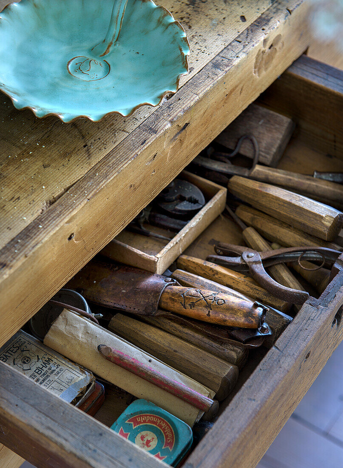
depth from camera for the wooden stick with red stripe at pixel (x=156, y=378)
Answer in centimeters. That's 62.3 centimeters.
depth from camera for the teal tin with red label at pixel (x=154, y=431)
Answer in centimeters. That's 61.0 centimeters.
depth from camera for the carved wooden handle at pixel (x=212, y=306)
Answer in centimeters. That's 65.7 centimeters.
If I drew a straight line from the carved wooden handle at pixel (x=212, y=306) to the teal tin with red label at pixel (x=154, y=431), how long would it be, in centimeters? roughly 12.6 centimeters
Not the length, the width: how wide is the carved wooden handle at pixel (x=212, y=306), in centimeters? roughly 2.9 centimeters
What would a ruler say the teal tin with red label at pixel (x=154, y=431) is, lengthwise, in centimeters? Estimated 6.6 centimeters.
